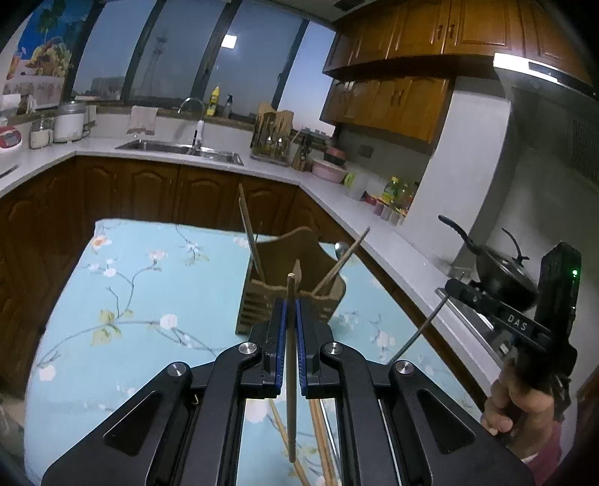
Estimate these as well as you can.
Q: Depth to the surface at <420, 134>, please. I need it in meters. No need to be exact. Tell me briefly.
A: Seen from the camera, the surface at <420, 134> lies at a depth of 0.84 meters.
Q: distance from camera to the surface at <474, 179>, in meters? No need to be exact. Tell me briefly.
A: Looking through the camera, the surface at <474, 179> is about 0.65 meters away.
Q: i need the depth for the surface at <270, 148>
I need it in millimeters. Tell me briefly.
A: The surface at <270, 148> sits 1558 millimeters from the camera.
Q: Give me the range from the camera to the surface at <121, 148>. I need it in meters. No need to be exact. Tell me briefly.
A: The z-distance from the camera to the surface at <121, 148> is 1.01 meters.
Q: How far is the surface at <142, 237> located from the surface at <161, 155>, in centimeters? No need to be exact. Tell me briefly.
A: The distance from the surface at <142, 237> to the surface at <161, 155> is 81 centimeters.
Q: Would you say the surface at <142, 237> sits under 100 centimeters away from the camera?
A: yep
